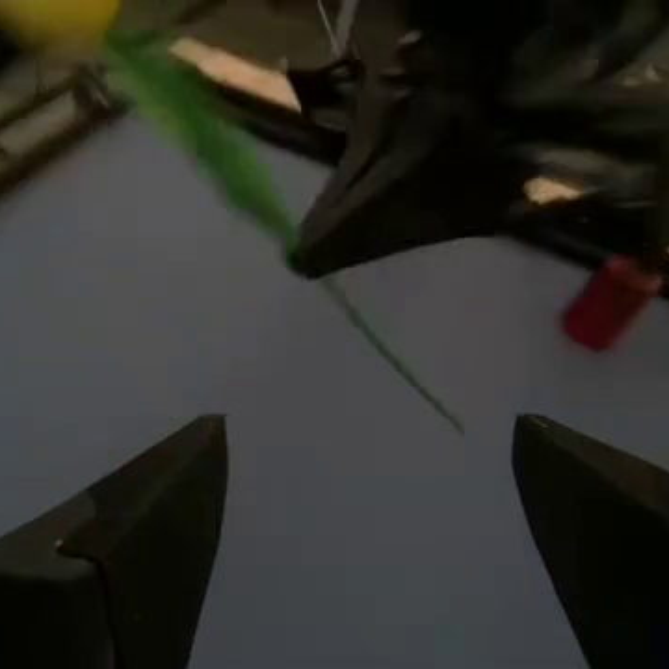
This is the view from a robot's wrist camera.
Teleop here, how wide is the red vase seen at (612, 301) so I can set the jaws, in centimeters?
I'd say 5.5 cm.
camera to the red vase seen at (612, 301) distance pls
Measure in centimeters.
The camera is 58.5 cm from the red vase seen at (612, 301).
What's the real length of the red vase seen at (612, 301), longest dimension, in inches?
Maybe 3.7 in.
